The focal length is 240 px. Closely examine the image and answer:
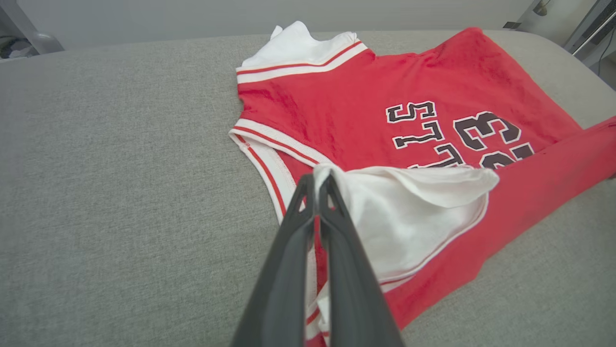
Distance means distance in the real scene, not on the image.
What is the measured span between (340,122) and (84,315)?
23.4 centimetres

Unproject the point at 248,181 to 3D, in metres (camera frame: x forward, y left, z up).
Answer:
(0.190, 0.048, -0.013)

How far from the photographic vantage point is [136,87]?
228 millimetres

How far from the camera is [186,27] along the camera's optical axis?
482mm

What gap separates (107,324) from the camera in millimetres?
134

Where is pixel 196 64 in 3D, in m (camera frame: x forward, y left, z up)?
(0.257, 0.123, 0.110)

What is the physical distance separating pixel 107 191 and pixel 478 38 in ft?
1.433

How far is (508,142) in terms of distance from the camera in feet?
0.824

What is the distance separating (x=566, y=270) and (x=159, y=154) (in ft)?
1.216

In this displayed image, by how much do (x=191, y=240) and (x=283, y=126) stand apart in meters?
0.119

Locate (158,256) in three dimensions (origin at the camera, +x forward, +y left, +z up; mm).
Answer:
(155, 101, -62)

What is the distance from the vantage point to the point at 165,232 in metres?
0.163

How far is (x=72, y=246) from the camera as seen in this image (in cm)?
15.0

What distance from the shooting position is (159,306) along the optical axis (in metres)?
0.142

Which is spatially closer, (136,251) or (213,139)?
(136,251)

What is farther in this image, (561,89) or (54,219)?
(561,89)

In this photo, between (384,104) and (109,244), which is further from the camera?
(384,104)

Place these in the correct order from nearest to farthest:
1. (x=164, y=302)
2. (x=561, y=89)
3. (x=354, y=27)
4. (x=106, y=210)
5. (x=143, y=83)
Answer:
(x=164, y=302), (x=106, y=210), (x=143, y=83), (x=561, y=89), (x=354, y=27)

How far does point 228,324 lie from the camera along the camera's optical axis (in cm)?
14.4

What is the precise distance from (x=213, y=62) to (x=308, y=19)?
13.99 inches

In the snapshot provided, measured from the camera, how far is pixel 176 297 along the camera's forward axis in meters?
0.146

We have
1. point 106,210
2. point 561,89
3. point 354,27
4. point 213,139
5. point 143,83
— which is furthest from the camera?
point 354,27

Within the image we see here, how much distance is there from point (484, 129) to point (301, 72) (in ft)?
0.690
